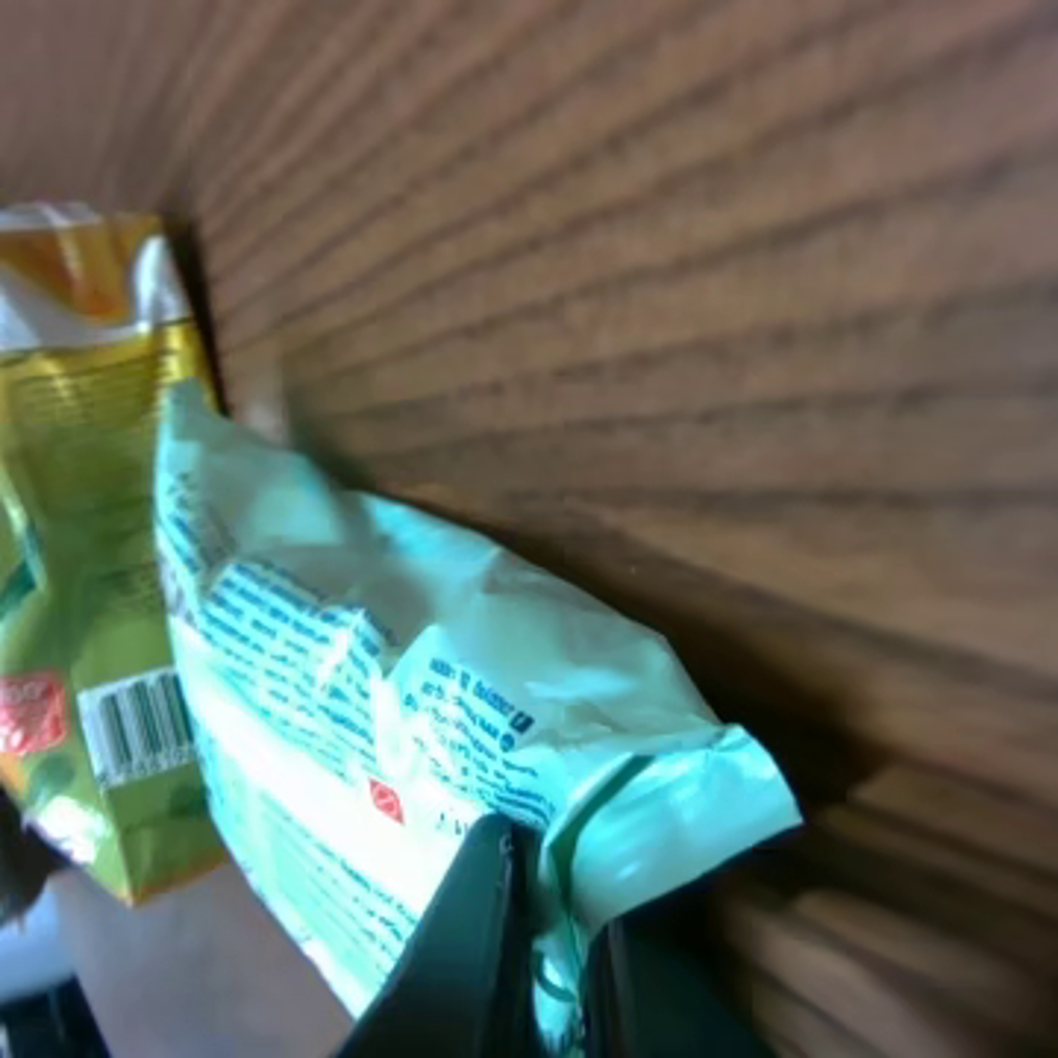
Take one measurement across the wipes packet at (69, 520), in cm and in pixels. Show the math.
Actual span ~ 12.6 cm
Endpoints: (56, 205), (84, 866)
Apparent span = sqrt((84 - 56)**2 + (866 - 205)**2) = 662 px
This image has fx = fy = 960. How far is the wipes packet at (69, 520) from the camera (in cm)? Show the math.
Depth = focal length * actual span / apparent span = 960 * 12.6 / 662 = 18.3 cm
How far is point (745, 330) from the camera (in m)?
0.085
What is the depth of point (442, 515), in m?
0.134
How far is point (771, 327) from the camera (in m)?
0.083
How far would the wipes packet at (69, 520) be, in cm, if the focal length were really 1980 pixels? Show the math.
Depth = focal length * actual span / apparent span = 1980 * 12.6 / 662 = 37.7 cm
